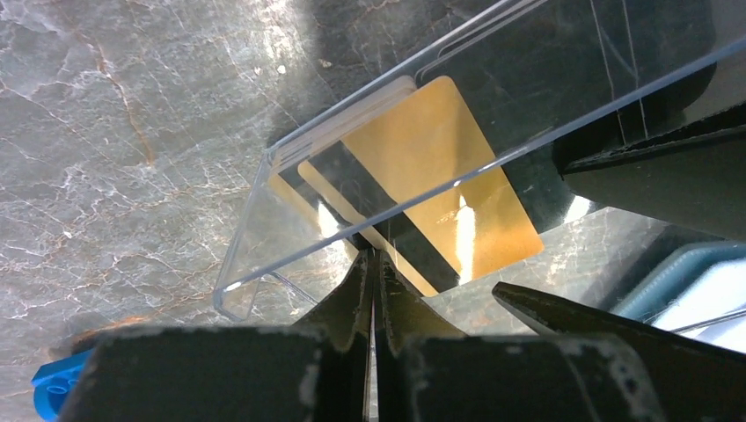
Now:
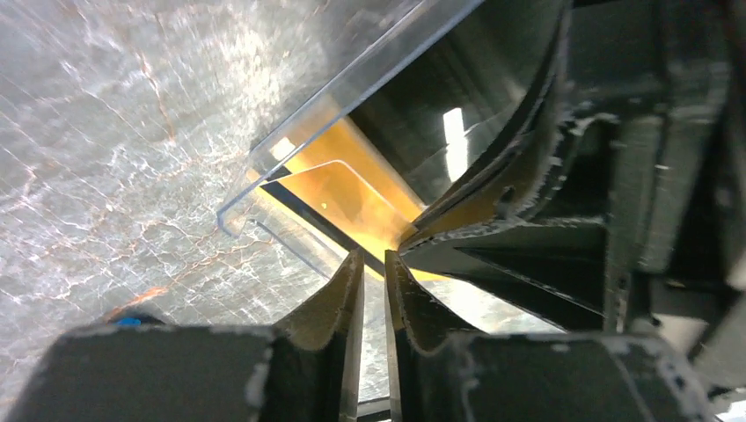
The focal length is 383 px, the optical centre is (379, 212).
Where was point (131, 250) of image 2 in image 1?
[102, 279]
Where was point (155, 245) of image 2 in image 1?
[132, 277]
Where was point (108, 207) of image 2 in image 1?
[67, 234]
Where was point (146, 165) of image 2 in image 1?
[115, 192]
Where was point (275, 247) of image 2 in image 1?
[286, 289]
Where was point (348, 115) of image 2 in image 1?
hidden
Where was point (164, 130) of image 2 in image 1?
[138, 152]
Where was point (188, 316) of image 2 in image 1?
hidden
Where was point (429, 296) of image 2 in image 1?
on the gripper
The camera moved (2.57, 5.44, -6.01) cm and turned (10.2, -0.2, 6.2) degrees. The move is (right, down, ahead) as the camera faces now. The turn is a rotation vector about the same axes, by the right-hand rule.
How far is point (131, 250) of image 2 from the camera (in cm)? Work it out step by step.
Same point in image 1: (102, 279)
Lens distortion: small
With the camera's turn undone = (102, 279) rotated by (-10.2, 0.2, -6.2) degrees = (102, 384)
Parallax in y = 384 - 250 = 134 px
Pixels from centre = 384 - 212 = 172 px
Depth = (focal length * move down - pixels from centre * move ahead) / parallax = (383 * 5.44 - 172 * (-6.01)) / 134 = (2083.52 - (-1033.72)) / 134 = 3117.24 / 134 = 23.3 cm
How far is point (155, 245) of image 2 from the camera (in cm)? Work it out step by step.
Same point in image 1: (132, 277)
Lens distortion: small
With the camera's turn undone = (132, 277) rotated by (-10.2, 0.2, -6.2) degrees = (133, 378)
Parallax in y = 378 - 245 = 133 px
Pixels from centre = 378 - 212 = 166 px
Depth = (focal length * move down - pixels from centre * move ahead) / parallax = (383 * 5.44 - 166 * (-6.01)) / 133 = (2083.52 - (-997.66)) / 133 = 3081.18 / 133 = 23.2 cm
